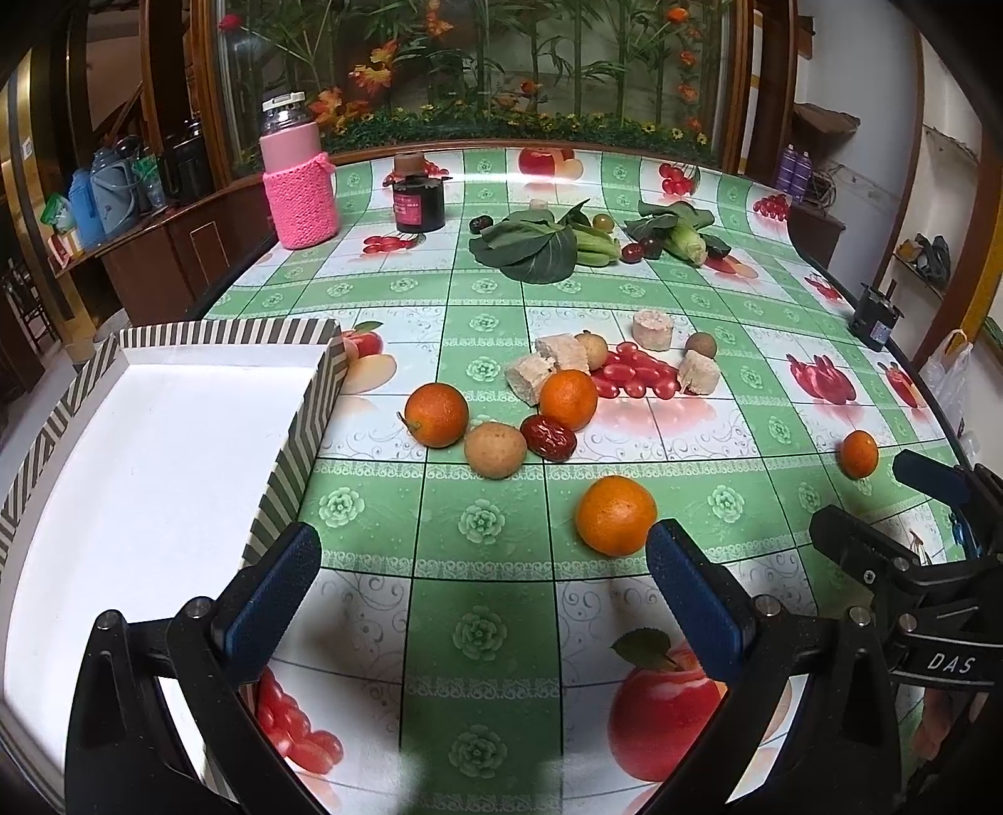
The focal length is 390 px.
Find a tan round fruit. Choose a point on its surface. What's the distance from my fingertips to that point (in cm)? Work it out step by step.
Where the fingertips would meet: pixel (482, 511), depth ~ 13.1 cm
Tan round fruit: pixel (496, 450), depth ~ 16.8 cm
Ahead = object depth - fingertip depth = 16.8 - 13.1 = 3.7 cm
Right of the fingertips ~ 0.6 cm
Down from the fingertips ~ -1.8 cm
Straight-line distance = sqrt(ahead**2 + right**2 + down**2) = sqrt(3.7**2 + 0.6**2 + (-1.8)**2) = 4.2 cm
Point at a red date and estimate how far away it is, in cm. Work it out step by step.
Position in the image: (550, 437)
Opposite edges: (521, 423), (573, 453)
Apparent size = sqrt((573 - 521)**2 + (453 - 423)**2) = 60 px
True size ~ 2.9 cm
Depth = focal length * true size / apparent size = 390 * 2.9 / 60 = 18.9 cm
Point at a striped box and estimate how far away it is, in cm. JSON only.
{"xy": [295, 464], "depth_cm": 16.0}
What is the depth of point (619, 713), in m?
0.104
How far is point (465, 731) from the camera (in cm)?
10.3
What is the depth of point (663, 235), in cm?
35.1
